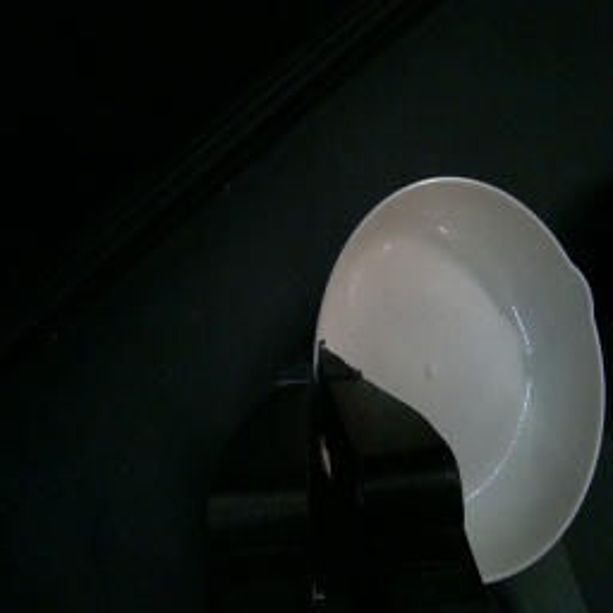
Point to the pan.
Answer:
(468, 360)

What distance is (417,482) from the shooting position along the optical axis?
72 millimetres

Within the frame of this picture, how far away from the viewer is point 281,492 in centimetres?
7.1
